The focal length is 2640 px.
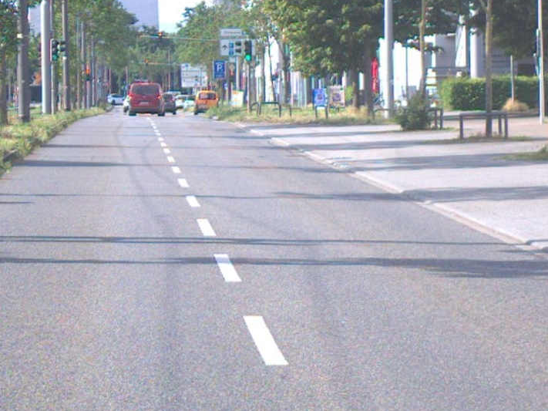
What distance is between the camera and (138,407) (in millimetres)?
12061

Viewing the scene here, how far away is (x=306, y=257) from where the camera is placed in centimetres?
2213

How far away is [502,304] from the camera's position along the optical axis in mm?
17926

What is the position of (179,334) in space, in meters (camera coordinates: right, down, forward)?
(-0.56, 0.75, 15.54)

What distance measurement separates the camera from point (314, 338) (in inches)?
604

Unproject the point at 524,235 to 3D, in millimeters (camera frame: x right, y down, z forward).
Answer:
(2405, 287, 25663)

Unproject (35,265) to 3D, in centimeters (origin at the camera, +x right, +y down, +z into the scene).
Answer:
(-185, 46, 2040)

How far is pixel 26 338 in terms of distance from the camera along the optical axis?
1515 cm

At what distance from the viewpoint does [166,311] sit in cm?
1695

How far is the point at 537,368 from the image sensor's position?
46.4 feet

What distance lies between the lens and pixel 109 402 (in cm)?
1228

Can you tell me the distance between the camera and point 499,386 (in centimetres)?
1317
